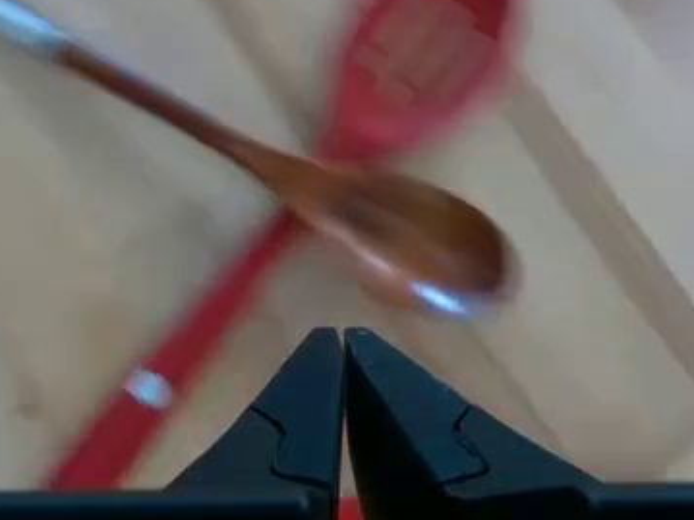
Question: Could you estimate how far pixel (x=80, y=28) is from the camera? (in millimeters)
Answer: 228 mm

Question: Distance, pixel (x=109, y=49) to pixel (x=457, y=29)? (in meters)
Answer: 0.129 m

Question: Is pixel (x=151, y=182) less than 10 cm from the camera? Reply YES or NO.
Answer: NO

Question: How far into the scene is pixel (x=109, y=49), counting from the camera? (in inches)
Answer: 9.0 in

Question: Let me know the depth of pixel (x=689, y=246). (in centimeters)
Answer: 24.8 cm

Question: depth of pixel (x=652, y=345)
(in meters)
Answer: 0.244 m

